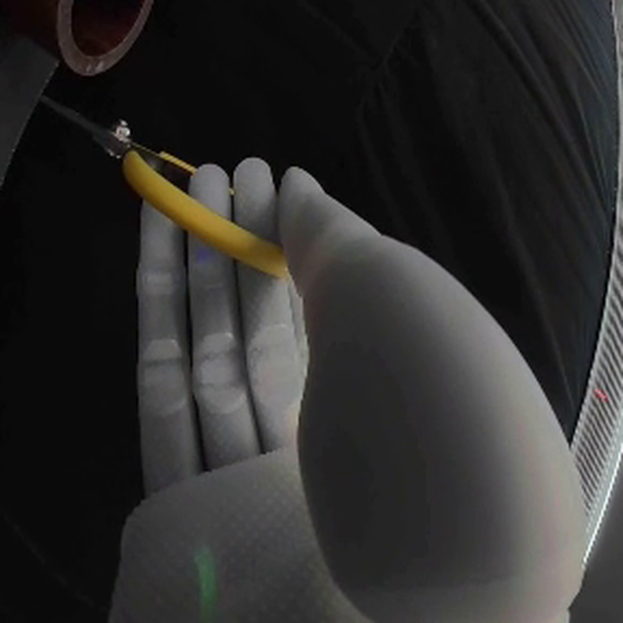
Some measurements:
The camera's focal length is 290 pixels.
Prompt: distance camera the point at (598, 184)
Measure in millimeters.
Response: 881 millimeters

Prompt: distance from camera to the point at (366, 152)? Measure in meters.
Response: 0.602 meters

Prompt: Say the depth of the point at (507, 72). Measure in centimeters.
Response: 69.9 centimeters

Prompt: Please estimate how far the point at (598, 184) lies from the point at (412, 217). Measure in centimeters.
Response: 117.0 centimeters

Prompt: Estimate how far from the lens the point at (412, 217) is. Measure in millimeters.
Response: 644 millimeters

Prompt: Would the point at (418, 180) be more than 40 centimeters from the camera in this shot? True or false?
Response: true

